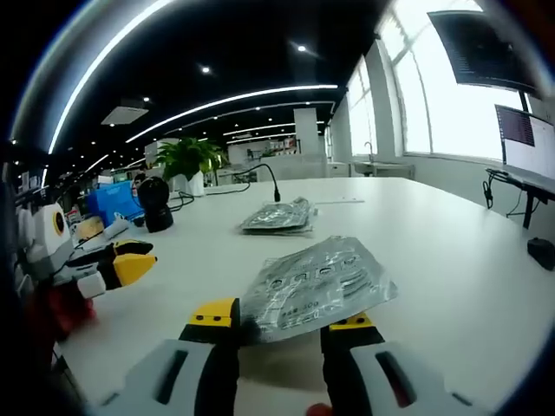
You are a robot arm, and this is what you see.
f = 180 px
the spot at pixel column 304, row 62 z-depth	259.9 cm
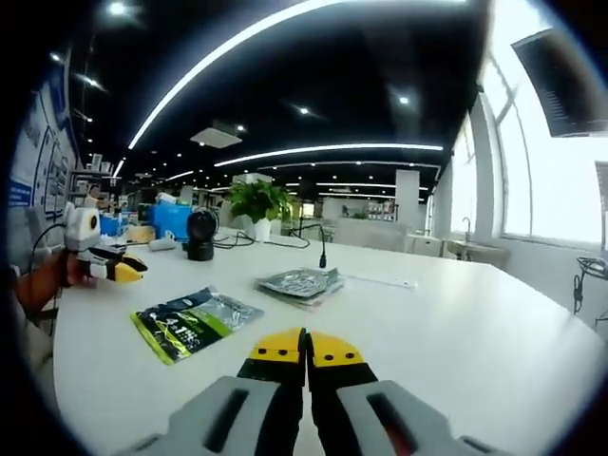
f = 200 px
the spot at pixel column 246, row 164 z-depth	539.2 cm
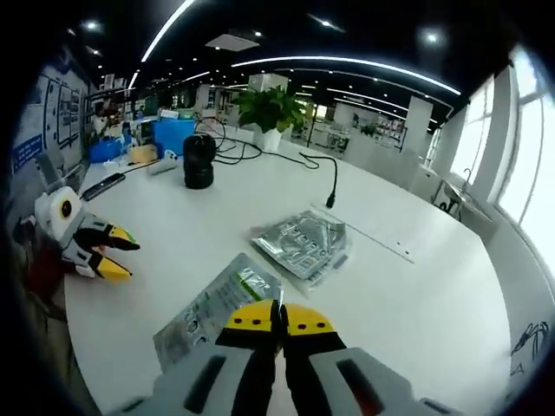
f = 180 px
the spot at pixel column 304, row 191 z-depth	51.9 cm
